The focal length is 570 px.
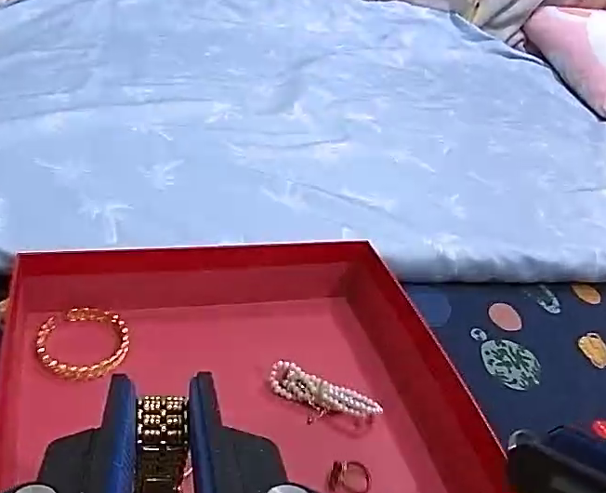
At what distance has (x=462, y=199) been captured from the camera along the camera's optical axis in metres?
0.528

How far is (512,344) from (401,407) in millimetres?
128

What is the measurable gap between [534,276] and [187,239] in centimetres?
30.4

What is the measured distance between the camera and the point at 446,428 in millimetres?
307

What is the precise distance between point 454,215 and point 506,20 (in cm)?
85.8

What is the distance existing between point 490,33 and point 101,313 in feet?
3.621

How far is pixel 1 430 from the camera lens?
0.757 feet

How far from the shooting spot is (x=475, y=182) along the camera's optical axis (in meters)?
0.569

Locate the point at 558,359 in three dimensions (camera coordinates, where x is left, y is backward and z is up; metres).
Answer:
(-0.204, -0.412, -0.086)

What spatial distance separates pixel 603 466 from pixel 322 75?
0.659m

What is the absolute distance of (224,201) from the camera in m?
0.445

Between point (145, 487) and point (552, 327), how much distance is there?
0.413 m

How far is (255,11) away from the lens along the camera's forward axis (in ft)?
3.189

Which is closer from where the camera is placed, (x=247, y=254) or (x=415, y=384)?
(x=415, y=384)

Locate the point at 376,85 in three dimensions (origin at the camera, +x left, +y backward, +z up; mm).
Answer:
(-111, -783, 223)

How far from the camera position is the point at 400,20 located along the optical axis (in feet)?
3.521

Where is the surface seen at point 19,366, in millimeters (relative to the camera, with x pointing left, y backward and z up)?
(164, -302, -73)

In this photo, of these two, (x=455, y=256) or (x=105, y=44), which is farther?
(x=105, y=44)

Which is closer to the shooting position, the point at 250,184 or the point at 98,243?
the point at 98,243

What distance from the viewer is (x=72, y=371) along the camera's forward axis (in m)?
0.309

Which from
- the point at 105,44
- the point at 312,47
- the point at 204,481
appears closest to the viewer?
the point at 204,481

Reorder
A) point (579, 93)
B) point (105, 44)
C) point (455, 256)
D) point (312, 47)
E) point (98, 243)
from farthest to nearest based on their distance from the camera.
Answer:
point (579, 93)
point (312, 47)
point (105, 44)
point (455, 256)
point (98, 243)

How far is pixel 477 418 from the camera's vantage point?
28.4 centimetres
